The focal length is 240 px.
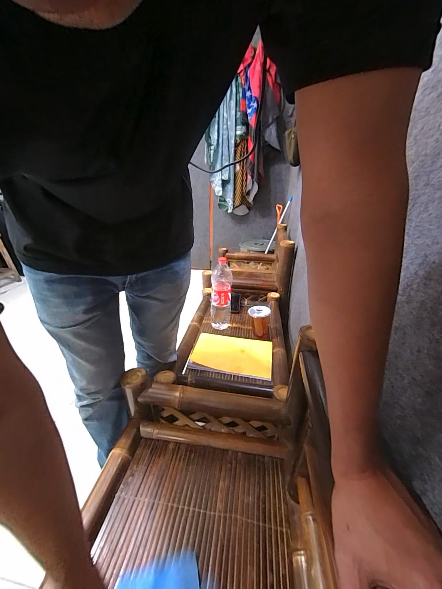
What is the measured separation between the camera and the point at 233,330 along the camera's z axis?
1.062 metres

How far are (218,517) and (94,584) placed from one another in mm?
268

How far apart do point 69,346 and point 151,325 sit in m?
0.202

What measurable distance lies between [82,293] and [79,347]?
132mm

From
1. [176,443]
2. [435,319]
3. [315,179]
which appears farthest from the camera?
[176,443]

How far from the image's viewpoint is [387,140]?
6.73 inches

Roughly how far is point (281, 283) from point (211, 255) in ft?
4.520

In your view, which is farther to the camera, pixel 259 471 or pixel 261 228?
pixel 261 228

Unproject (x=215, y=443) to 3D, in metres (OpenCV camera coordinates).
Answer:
(-0.016, 0.400, 0.634)

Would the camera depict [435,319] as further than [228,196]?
No

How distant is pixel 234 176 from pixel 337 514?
2.164m

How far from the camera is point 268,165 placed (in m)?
2.013

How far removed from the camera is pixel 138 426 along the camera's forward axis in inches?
25.82

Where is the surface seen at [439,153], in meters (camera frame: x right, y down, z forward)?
(0.261, -0.169, 0.282)

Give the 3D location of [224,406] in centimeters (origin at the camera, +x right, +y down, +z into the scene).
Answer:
(0.9, 30.5, 64.1)

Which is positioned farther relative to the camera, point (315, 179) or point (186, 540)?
point (186, 540)

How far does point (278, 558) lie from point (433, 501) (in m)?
0.351

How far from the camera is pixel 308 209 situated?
0.219 metres

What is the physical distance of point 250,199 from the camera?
6.865 feet

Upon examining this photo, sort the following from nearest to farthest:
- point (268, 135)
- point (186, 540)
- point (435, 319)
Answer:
point (435, 319), point (186, 540), point (268, 135)

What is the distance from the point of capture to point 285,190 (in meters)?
2.116

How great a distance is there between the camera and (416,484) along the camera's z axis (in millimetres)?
274

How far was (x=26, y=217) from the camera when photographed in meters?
0.420
